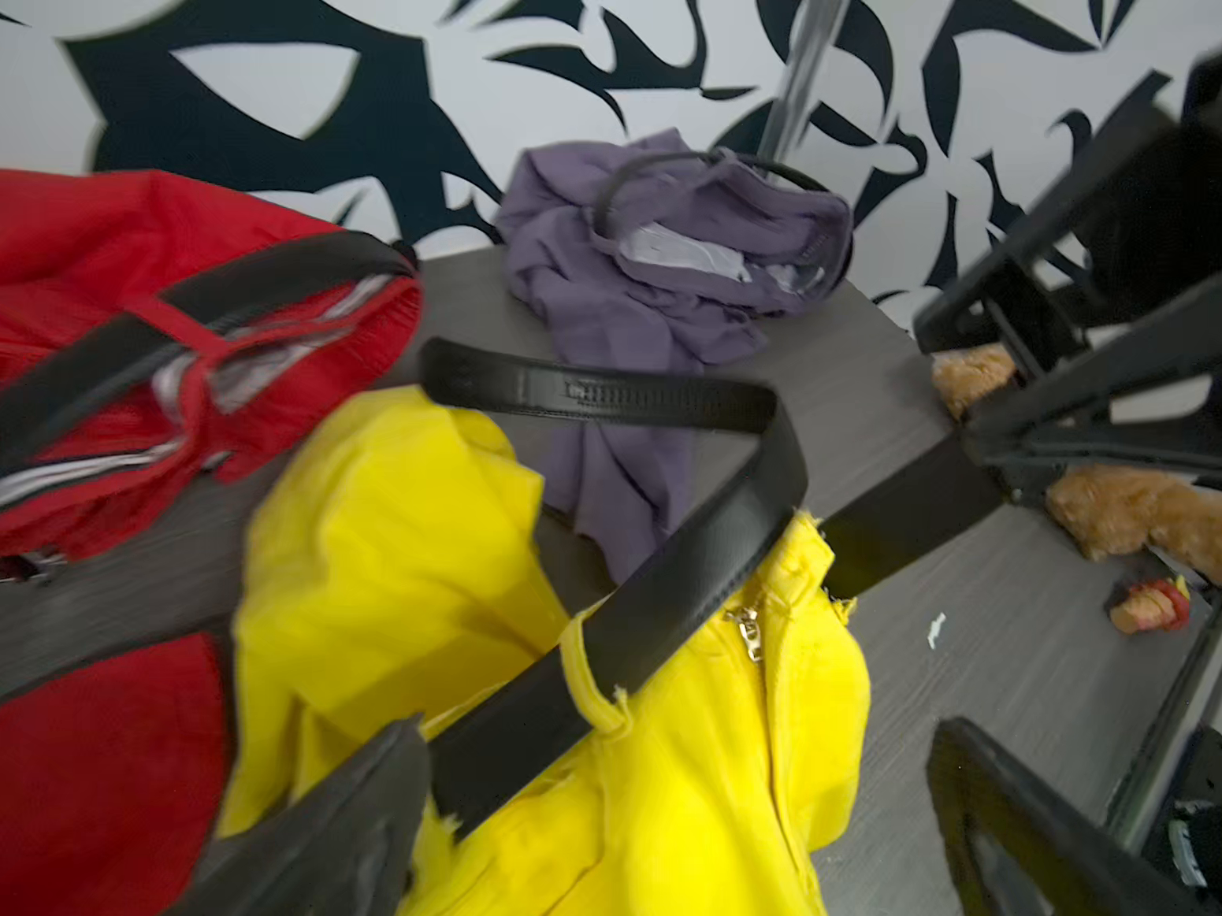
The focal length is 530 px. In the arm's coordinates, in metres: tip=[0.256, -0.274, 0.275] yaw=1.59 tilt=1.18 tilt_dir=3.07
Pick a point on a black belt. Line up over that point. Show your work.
Black belt: at (666, 597)
Going straight down, the gripper lands at: (585, 849)
Gap right in the image: about 0.017 m
Gap up in the image: about 0.070 m
Image right, in the arm's axes = (cos(yaw), sin(yaw)) = (cos(1.59), sin(1.59)) = (-0.019, 1.000)
Image up, in the arm's axes = (-sin(yaw), cos(yaw)) = (-1.000, -0.019)
Move = gap right * image right + gap up * image up = 0.017 * (-0.019, 1.000) + 0.070 * (-1.000, -0.019) = (-0.070, 0.016) m
Goal = tip + move = (0.256, -0.274) + (-0.070, 0.016) = (0.186, -0.258) m
Distance to move = sqrt((-0.070)^2 + 0.016^2) = 0.072 m
Already lined up (within 0.02 m)? 0.072 >= 0.02, so no
